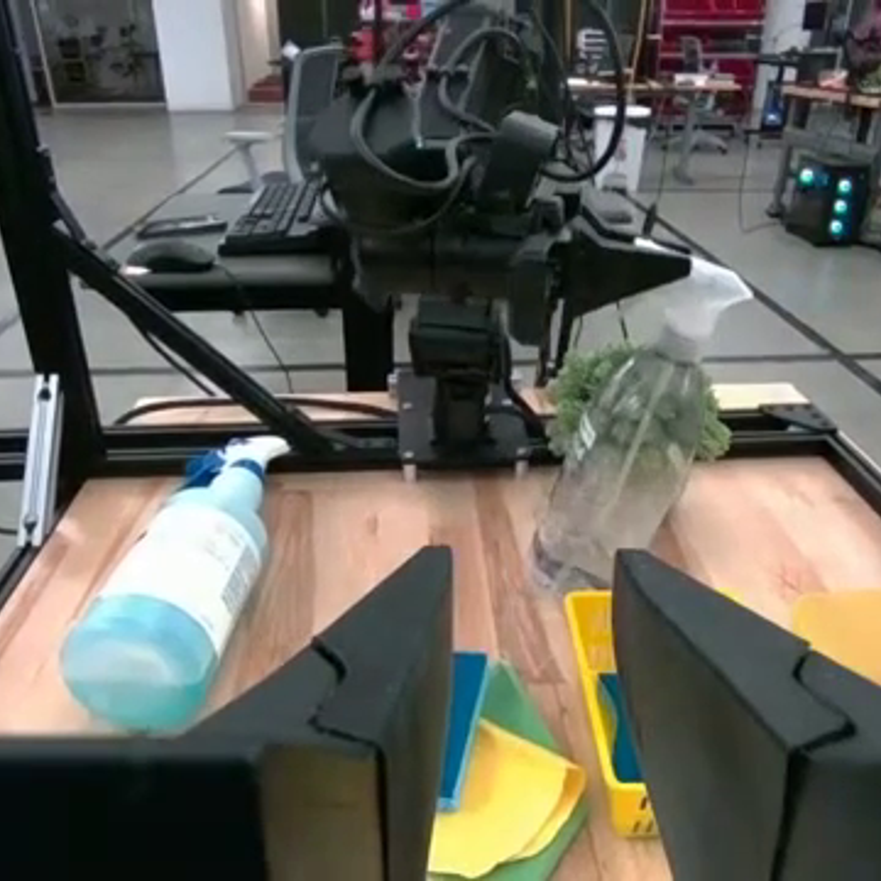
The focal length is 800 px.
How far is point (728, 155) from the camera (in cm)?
626.2
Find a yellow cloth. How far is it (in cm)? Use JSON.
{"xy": [522, 791], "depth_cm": 43.6}
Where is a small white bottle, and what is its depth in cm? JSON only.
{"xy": [148, 637], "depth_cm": 46.0}
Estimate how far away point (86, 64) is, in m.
6.257
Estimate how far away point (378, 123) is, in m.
0.449
